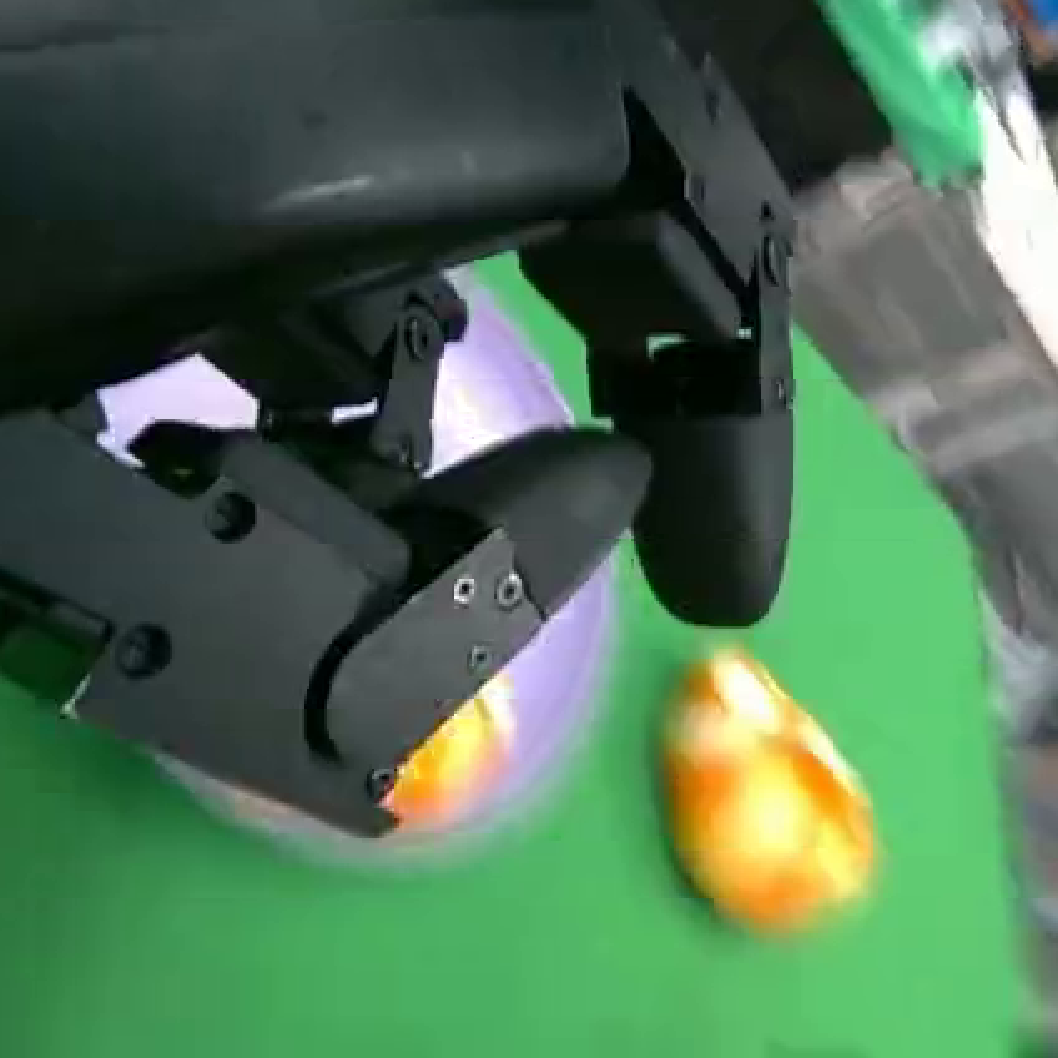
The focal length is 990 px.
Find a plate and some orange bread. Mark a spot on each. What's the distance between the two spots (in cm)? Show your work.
Plate: at (565, 655), depth ≈ 34.1 cm
Orange bread: at (764, 809), depth ≈ 34.2 cm
Offset in the image plane ≈ 8.8 cm
Depth offset = 34.2 - 34.1 = 0.1 cm
Straight-line distance = √(offset in the image plane² + depth offset²) = √(8.8² + 0.1²) = 8.8 cm
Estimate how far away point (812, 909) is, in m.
0.350
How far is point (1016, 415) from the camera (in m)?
1.522
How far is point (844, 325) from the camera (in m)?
1.339
